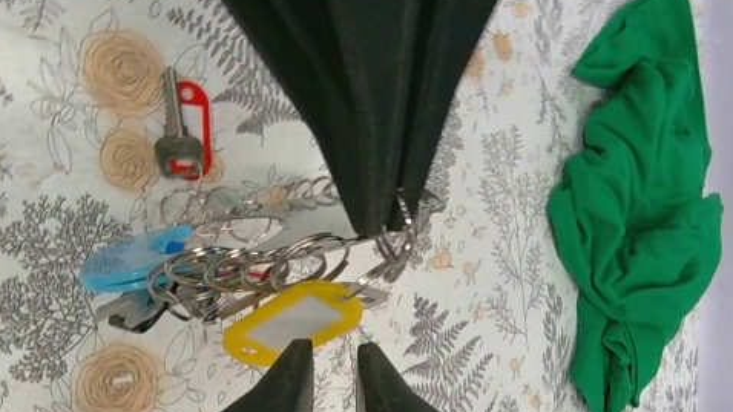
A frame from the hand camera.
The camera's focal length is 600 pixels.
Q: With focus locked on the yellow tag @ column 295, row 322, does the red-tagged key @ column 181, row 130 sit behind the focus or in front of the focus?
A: behind the focus
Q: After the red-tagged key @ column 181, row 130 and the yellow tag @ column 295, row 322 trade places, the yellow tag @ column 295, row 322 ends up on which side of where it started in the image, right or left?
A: left
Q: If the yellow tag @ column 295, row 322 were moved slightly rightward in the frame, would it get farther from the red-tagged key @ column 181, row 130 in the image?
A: yes
